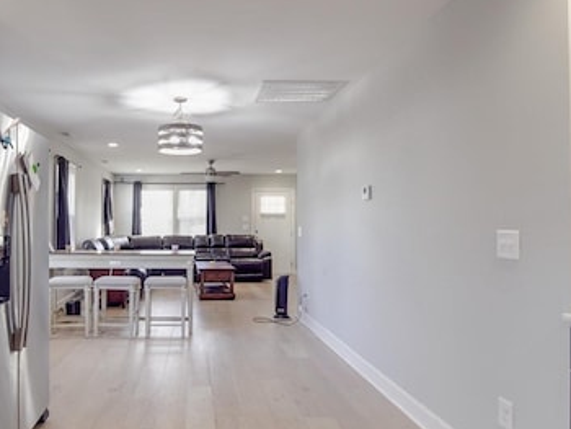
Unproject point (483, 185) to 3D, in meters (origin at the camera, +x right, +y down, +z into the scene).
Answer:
(0.91, -0.14, 2.52)

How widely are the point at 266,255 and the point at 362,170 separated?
6.79 metres

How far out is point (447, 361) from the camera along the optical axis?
280 centimetres

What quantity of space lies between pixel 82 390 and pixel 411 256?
8.07 feet

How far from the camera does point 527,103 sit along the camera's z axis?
2.24 metres

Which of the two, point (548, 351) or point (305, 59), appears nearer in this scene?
point (548, 351)

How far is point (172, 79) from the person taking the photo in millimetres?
3886

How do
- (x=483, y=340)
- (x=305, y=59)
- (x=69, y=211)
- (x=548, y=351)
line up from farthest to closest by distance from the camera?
1. (x=69, y=211)
2. (x=305, y=59)
3. (x=483, y=340)
4. (x=548, y=351)

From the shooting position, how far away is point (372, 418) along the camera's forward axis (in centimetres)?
314

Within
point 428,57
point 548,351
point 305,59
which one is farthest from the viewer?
point 305,59

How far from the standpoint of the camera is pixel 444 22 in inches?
114

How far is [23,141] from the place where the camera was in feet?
7.28

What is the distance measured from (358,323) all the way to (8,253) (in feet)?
9.55

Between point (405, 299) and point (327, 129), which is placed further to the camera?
point (327, 129)

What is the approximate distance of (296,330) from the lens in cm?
568

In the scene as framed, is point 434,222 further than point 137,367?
No

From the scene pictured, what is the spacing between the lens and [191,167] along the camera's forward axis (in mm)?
10537

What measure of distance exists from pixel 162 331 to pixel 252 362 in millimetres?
1584

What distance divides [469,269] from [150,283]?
3454 mm

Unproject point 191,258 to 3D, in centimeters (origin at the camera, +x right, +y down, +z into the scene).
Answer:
(-106, 49, 526)

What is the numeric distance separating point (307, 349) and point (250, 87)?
8.33 ft

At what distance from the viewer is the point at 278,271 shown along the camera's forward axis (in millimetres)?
12445

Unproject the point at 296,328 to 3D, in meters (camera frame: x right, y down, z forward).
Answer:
(0.09, 1.34, 5.76)
